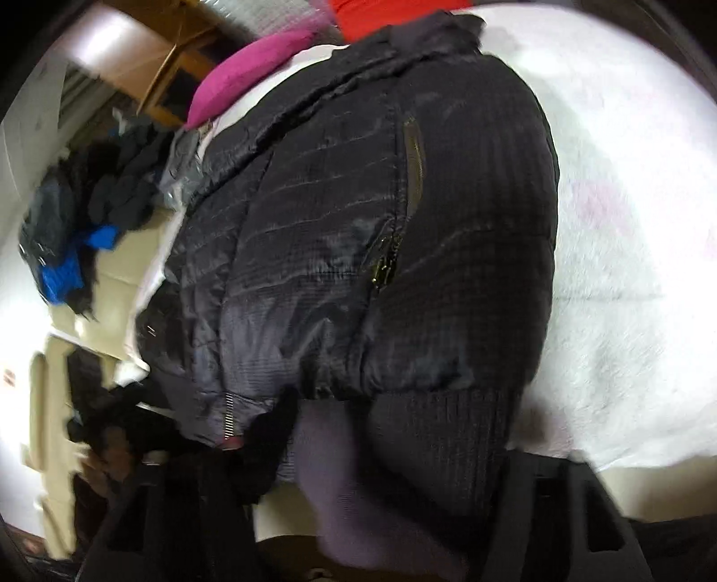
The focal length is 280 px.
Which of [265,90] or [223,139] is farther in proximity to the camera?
[265,90]

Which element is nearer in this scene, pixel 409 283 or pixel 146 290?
pixel 409 283

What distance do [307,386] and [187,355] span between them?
0.182m

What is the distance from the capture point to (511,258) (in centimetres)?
8.4

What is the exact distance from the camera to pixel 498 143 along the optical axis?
0.347 ft

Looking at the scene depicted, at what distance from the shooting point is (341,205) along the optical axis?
0.162 m

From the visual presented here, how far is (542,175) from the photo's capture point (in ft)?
0.296

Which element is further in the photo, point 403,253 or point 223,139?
point 223,139

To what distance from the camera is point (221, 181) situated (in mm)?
345

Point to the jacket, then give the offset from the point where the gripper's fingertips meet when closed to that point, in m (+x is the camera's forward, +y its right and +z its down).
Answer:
(359,224), offset (0.021, -0.003, -0.088)

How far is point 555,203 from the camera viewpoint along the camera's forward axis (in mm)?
90

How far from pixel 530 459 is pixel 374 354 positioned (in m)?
0.073

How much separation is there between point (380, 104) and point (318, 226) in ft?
0.428

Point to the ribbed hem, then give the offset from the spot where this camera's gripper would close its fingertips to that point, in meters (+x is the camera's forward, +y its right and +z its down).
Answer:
[430,448], offset (-0.054, 0.020, 0.004)

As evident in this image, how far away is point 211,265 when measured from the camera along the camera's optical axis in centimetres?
24.2

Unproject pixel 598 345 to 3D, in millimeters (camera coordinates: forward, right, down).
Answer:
(84, 100, 13)

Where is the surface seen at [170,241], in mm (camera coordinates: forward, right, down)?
(561, -492, -187)

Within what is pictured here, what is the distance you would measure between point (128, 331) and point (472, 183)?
2.964 ft

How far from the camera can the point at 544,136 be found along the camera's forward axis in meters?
0.093
